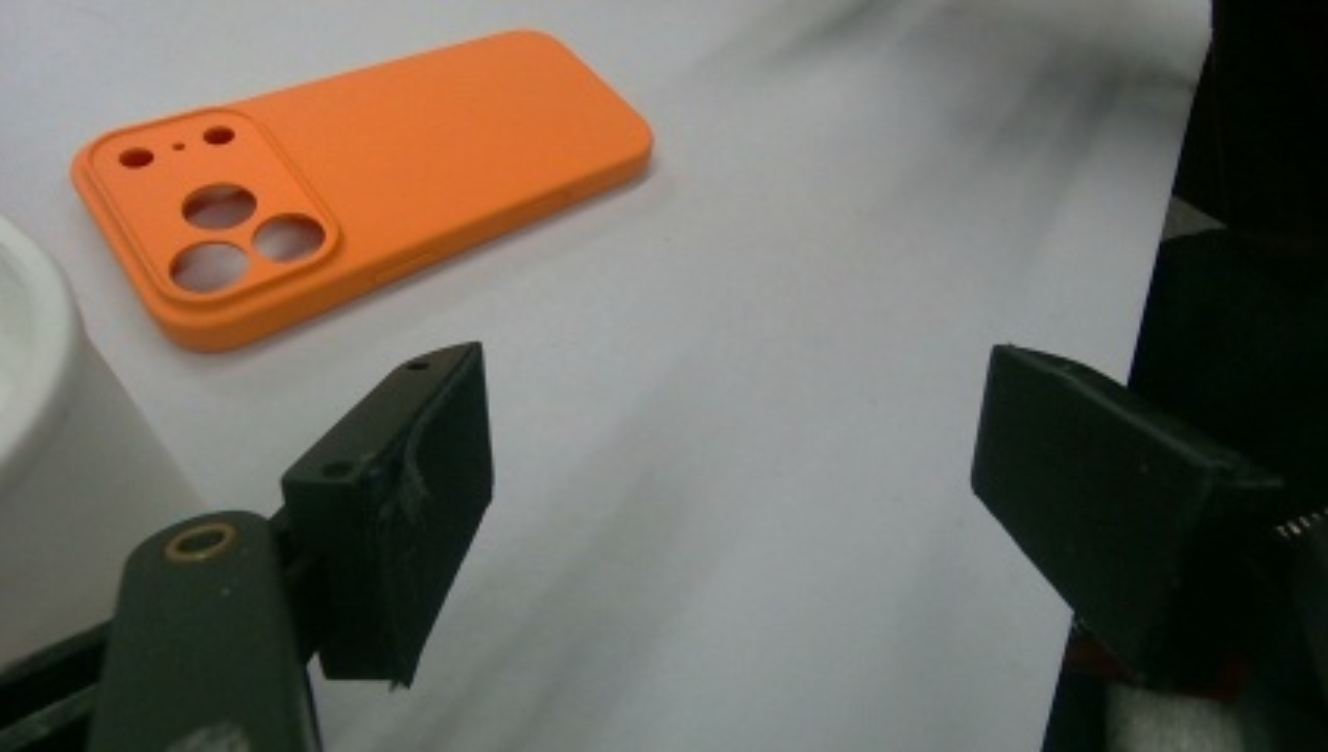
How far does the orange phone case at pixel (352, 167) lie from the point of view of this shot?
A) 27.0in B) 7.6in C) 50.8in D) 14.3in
B
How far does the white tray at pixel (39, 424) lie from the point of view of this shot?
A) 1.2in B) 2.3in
B
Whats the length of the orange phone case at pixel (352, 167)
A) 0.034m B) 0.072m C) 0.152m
C
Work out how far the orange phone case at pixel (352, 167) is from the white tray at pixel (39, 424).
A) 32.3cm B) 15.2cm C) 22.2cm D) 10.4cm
B
